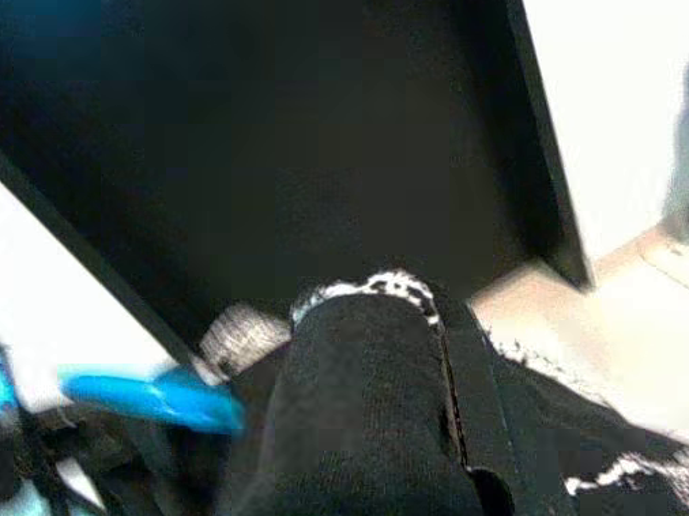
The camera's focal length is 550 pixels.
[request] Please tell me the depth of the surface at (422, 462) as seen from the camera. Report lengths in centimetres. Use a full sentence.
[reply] In this image, the depth of the surface at (422, 462) is roughly 6.8 centimetres.
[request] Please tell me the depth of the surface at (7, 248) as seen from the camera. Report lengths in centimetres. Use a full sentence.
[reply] In this image, the depth of the surface at (7, 248) is roughly 81.0 centimetres.
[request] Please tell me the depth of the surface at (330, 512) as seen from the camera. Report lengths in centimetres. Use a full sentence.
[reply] In this image, the depth of the surface at (330, 512) is roughly 6.7 centimetres.
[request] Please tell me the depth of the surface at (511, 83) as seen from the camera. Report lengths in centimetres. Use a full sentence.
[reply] In this image, the depth of the surface at (511, 83) is roughly 95.1 centimetres.
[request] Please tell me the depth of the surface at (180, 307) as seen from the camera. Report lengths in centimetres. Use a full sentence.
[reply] In this image, the depth of the surface at (180, 307) is roughly 95.6 centimetres.
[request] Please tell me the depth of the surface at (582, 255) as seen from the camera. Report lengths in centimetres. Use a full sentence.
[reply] In this image, the depth of the surface at (582, 255) is roughly 112.6 centimetres.
